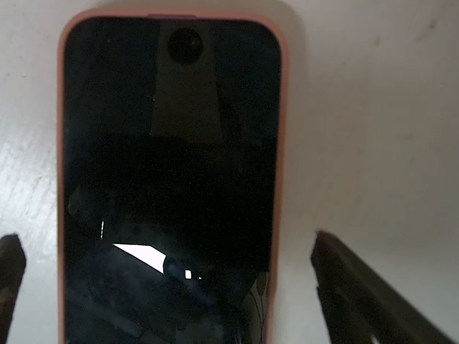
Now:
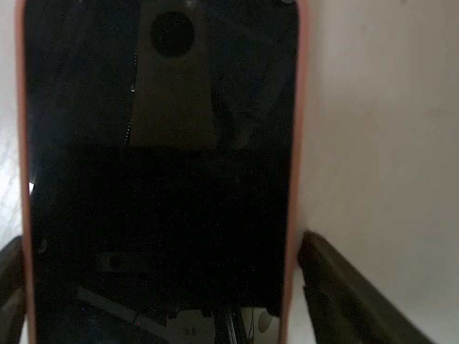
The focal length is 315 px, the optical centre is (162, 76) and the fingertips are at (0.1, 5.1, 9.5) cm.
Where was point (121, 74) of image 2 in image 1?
[144, 87]
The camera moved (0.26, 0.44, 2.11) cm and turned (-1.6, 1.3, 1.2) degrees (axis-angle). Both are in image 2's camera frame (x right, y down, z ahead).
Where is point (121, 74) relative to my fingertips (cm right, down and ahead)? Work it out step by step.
In image 1: (144, 87)
Lens distortion: small
Without the rotation = (144, 87) rotated by (1.6, -1.3, -1.2) degrees = (137, 79)
Shift in x = 137 - 121 = 16 px
Pixels from centre = 137 - 162 = -25 px
Depth = (focal length * move right - pixels from centre * move ahead) / shift = (315 * 0.26 - (-25) * 2.11) / 16 = (81.9 - (-52.75)) / 16 = 134.65 / 16 = 8.4 cm
Right of the camera = (x - centre x) * depth / focal length = (121 - 162) * 8.4 / 315 = -1.1 cm
Down from the camera = (y - centre y) * depth / focal length = (74 - 76) * 8.4 / 315 = -0.1 cm
From the fingertips = (right, down, depth) - fingertips = (-1.1, -0.1, 8.4) - (0.1, 5.1, 9.5) = (-1.2, -5.2, -1.1) cm
Between the fingers? no
